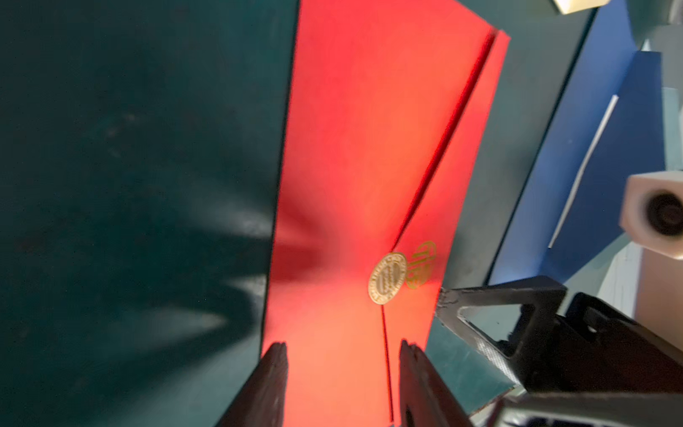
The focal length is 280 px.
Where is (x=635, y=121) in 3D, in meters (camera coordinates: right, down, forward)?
(0.253, -0.075, 0.236)

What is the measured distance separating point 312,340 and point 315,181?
0.212ft

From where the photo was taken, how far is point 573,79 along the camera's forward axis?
0.614ft

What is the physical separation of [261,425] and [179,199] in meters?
0.058

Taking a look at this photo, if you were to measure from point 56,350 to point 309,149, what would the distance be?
0.263 ft

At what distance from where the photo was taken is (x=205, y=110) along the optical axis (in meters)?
0.072

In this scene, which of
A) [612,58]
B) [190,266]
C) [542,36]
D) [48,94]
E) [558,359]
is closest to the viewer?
[48,94]

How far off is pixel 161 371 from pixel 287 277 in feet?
0.146

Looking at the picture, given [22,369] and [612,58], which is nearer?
[22,369]

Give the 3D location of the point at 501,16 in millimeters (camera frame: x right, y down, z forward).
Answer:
(75, -86, 127)

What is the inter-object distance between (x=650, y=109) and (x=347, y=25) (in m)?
0.298

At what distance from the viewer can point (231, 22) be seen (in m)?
0.068

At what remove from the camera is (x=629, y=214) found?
132mm

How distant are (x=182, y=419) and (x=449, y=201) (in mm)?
140

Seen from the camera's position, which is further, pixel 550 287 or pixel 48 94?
pixel 550 287

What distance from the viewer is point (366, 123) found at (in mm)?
101

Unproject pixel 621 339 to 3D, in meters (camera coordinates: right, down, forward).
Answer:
(0.143, 0.060, 0.145)

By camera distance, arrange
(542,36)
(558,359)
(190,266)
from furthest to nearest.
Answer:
(558,359)
(542,36)
(190,266)

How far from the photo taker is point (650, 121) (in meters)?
0.229

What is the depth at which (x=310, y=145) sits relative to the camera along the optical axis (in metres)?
0.091

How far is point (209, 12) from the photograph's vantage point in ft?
0.213

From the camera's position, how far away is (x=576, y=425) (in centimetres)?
10.2

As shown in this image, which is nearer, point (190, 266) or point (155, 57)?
point (155, 57)
